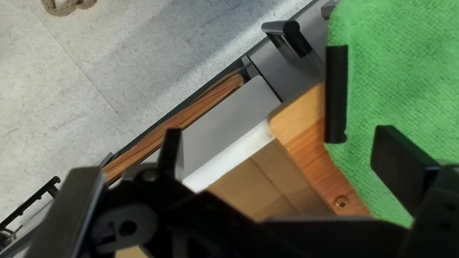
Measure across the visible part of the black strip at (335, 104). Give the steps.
Actual size ~ 4.4 cm
Endpoints: (335, 143), (337, 46)
Size in pixels = sqrt((337 - 335)**2 + (143 - 46)**2) = 97 px
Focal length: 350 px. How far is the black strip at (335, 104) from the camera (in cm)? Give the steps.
Depth = focal length * actual size / size in pixels = 350 * 4.4 / 97 = 15.9 cm
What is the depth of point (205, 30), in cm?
72.4
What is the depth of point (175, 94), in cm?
76.1
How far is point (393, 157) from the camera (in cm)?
14.4
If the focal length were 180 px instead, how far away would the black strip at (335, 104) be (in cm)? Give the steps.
Depth = focal length * actual size / size in pixels = 180 * 4.4 / 97 = 8.2 cm
